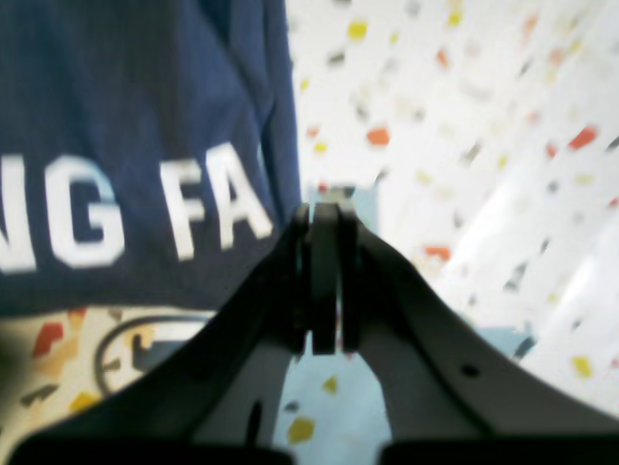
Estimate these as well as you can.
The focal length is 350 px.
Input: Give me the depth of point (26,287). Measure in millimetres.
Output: 162
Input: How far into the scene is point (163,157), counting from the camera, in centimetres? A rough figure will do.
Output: 17
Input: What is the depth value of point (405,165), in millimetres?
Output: 177
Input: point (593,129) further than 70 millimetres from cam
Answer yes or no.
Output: Yes.
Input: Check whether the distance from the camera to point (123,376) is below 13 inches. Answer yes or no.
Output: Yes.
